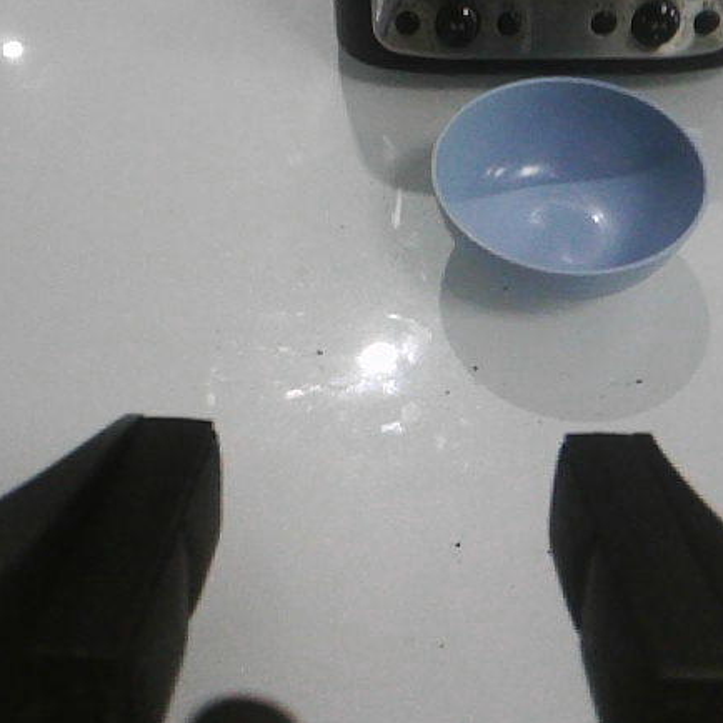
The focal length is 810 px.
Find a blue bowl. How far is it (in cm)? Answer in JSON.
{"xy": [565, 175], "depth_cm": 46.5}
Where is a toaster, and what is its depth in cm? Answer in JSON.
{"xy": [442, 0], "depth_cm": 48.1}
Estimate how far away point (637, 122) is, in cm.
43.6
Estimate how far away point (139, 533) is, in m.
0.091
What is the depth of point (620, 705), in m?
0.085
